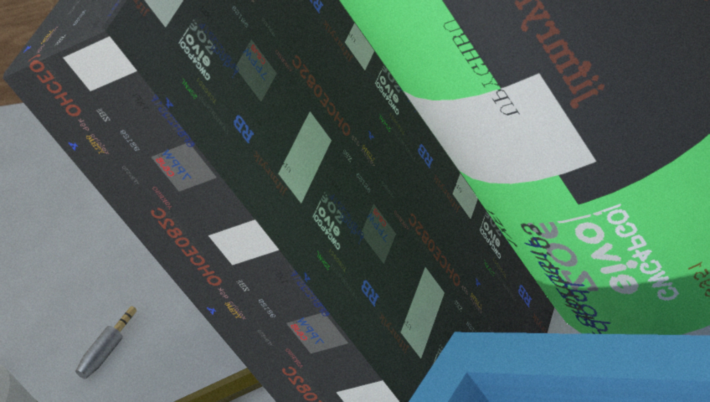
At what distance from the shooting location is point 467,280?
1.509 feet

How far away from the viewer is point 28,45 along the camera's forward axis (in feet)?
1.265

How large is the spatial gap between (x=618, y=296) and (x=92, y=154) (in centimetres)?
13.4

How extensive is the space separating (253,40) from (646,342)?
0.440 ft

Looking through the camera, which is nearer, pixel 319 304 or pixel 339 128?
pixel 319 304

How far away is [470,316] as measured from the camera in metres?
0.456

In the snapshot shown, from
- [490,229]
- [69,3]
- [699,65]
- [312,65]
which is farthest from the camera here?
[490,229]

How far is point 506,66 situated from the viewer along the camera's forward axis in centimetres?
35.0

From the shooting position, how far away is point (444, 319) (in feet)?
1.456

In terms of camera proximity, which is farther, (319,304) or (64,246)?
(64,246)

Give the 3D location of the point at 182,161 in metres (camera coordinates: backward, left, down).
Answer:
(-0.380, 0.041, -0.010)

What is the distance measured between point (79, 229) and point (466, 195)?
0.355 m

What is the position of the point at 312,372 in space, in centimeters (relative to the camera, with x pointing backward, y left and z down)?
(-41.8, 1.1, 4.5)

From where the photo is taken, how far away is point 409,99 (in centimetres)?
38.4

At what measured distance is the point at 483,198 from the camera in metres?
0.394

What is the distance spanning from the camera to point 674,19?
0.350m

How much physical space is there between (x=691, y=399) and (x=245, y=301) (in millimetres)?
130
